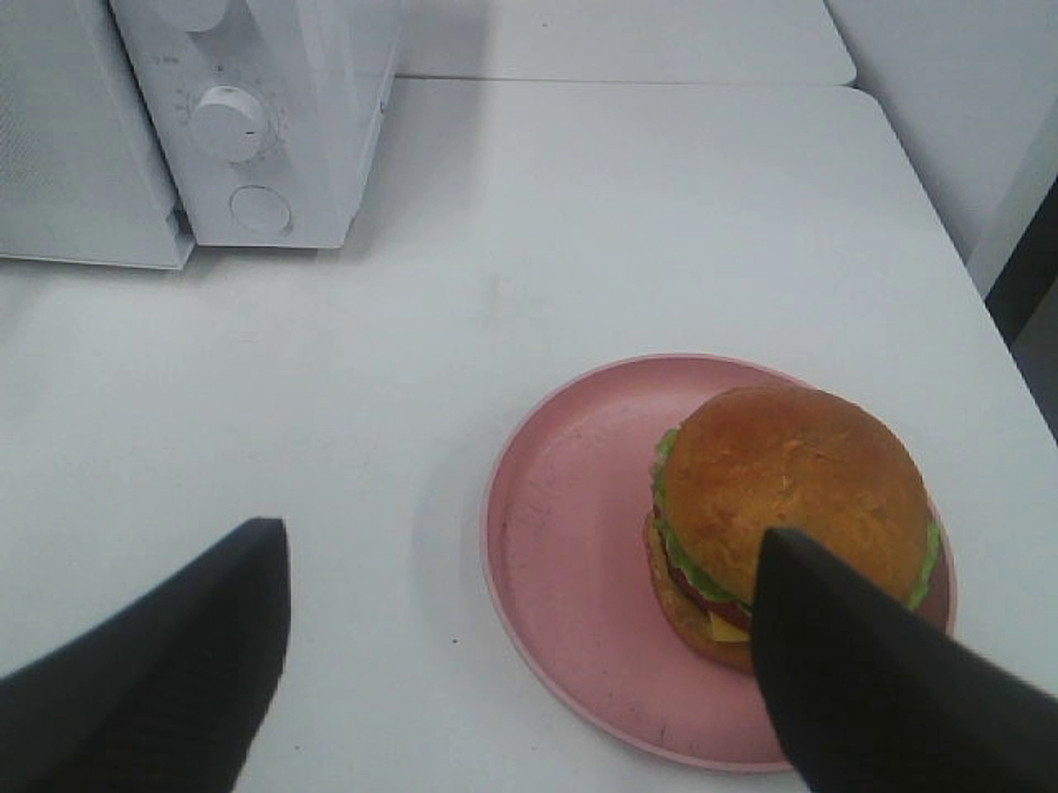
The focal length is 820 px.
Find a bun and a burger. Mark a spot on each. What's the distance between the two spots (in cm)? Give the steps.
Bun: pixel (688, 620), depth ≈ 33.8 cm
Burger: pixel (769, 455), depth ≈ 29.1 cm
Offset in the image plane ≈ 7.5 cm
Depth offset = 33.8 - 29.1 = 4.7 cm
Straight-line distance = √(offset in the image plane² + depth offset²) = √(7.5² + 4.7²) = 8.9 cm
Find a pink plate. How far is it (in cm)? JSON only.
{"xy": [582, 618], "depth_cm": 36.5}
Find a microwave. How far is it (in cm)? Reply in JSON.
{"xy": [171, 128], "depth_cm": 46.0}
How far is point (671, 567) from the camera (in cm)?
33.0
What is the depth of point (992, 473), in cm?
42.8
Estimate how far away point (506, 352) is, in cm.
48.3
